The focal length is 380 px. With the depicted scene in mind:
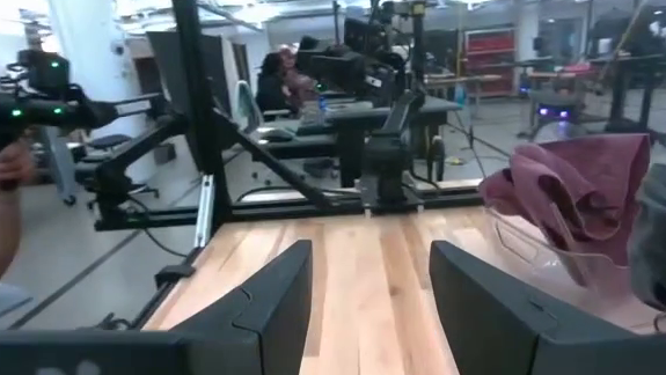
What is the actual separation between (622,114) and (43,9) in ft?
18.875

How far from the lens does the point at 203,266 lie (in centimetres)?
62.0

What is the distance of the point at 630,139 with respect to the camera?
47.4cm

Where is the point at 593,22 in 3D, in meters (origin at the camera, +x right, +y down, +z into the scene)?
(2.706, -1.714, 3.839)

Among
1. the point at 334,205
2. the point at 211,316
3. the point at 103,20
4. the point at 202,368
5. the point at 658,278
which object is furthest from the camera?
the point at 103,20

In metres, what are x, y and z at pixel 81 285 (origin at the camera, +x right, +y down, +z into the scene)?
(-1.544, 0.601, 2.293)

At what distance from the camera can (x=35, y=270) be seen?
8.263 ft

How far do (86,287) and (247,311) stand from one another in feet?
8.881

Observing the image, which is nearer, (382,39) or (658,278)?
(658,278)

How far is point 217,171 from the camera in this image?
0.768 metres

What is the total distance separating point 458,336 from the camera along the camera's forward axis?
3.39 inches

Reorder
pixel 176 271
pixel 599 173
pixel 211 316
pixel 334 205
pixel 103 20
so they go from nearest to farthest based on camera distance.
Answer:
pixel 211 316
pixel 599 173
pixel 176 271
pixel 334 205
pixel 103 20

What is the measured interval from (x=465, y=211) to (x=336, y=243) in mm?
281

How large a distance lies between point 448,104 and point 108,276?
2285mm

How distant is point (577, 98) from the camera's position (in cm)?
399.7

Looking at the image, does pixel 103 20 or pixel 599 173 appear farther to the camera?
pixel 103 20

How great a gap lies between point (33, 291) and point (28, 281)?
0.169m

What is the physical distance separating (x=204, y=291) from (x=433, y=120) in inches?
39.50

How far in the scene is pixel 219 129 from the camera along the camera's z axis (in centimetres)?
74.3

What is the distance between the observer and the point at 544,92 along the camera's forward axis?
13.413 feet

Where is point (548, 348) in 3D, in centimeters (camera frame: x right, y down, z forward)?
(3.2, 2.4, 5.6)

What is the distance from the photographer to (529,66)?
4115 millimetres

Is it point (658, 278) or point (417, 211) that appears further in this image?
point (417, 211)
